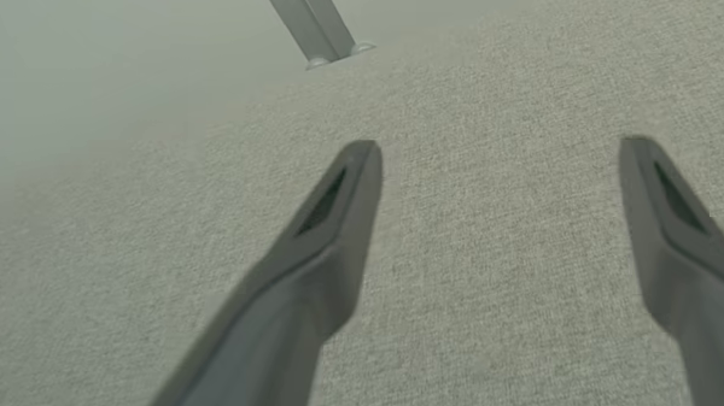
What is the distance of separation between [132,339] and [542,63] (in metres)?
0.251

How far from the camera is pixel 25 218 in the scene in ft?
1.579

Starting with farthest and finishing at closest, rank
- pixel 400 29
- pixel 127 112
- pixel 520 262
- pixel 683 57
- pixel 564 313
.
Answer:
pixel 127 112 → pixel 400 29 → pixel 683 57 → pixel 520 262 → pixel 564 313

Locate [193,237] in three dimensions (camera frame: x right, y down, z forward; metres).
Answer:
(-0.088, 0.018, 0.350)

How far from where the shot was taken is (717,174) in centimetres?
21.8

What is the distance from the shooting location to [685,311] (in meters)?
0.076

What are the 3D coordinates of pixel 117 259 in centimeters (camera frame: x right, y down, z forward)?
(-13.4, 3.0, 37.2)

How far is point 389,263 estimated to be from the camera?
0.267 m

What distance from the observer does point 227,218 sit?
348 millimetres

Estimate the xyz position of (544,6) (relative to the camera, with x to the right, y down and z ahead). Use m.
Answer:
(0.126, -0.136, 0.390)

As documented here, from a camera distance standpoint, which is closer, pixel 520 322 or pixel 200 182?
pixel 520 322

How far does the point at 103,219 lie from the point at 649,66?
34.4 centimetres

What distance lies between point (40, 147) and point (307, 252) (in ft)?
3.302

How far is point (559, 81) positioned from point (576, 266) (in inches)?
4.90

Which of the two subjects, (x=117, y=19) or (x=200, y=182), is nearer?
(x=200, y=182)

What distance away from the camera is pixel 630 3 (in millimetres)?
336

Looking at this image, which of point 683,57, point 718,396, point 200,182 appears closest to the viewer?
point 718,396

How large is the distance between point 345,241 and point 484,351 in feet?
0.477

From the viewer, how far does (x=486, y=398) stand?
8.14 inches

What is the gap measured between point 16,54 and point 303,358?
3.066 feet

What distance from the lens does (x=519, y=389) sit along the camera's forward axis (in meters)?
0.203

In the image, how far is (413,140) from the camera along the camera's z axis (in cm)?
32.3

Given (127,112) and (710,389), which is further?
(127,112)
